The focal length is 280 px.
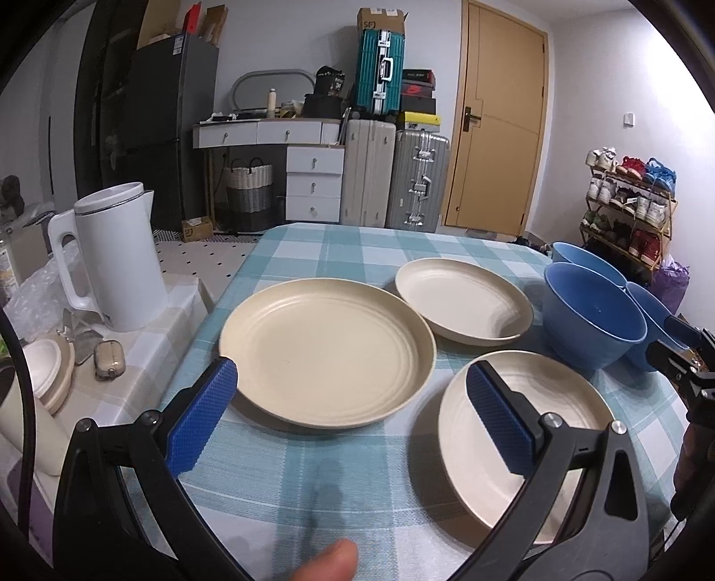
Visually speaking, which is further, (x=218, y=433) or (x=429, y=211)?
(x=429, y=211)

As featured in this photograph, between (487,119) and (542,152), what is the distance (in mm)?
816

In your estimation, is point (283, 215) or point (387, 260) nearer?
point (387, 260)

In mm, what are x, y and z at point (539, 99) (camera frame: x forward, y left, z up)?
(1944, -2067, 1957)

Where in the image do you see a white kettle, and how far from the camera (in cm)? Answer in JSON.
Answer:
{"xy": [115, 259], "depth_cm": 35.6}

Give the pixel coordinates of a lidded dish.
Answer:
(45, 370)

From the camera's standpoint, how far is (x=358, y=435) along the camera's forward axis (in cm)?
21.6

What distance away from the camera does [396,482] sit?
17.5cm

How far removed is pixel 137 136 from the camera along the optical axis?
1.670m

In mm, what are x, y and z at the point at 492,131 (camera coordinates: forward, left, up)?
(2203, -1449, 1500)

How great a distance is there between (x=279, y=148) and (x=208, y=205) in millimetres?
781

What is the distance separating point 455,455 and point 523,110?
3.193m

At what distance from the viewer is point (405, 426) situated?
0.227 metres

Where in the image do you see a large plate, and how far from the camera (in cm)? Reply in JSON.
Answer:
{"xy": [325, 354], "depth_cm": 30.0}

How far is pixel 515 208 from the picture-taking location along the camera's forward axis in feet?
8.418

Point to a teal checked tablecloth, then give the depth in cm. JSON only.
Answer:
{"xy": [312, 465], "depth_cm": 18.6}

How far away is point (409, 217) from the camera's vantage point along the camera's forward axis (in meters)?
2.053

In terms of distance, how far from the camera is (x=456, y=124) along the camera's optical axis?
7.237 ft

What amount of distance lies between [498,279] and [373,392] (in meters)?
0.339

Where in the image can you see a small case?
(107, 364)

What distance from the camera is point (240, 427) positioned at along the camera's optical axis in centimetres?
20.7

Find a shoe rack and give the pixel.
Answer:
(631, 210)
